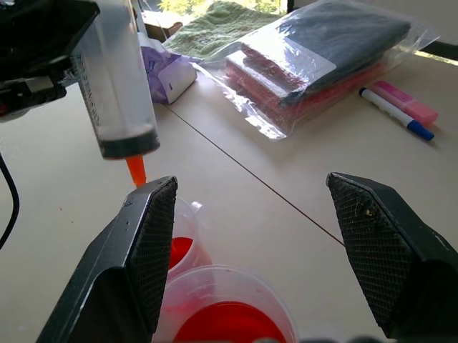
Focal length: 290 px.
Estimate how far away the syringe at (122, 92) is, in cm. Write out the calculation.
Actual size: about 3.5 cm
Opposite edges: (84, 100), (147, 87)
Apparent size = sqrt((147 - 84)^2 + (100 - 87)^2) = 64 px
Depth = focal length * actual size / apparent size = 290 * 3.5 / 64 = 15.9 cm
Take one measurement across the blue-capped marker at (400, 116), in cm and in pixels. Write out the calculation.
Actual size: about 12.6 cm
Opposite edges: (360, 88), (432, 139)
Apparent size = sqrt((432 - 360)^2 + (139 - 88)^2) = 88 px
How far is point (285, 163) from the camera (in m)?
0.366
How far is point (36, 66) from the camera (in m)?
0.144
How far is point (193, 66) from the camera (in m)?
0.519
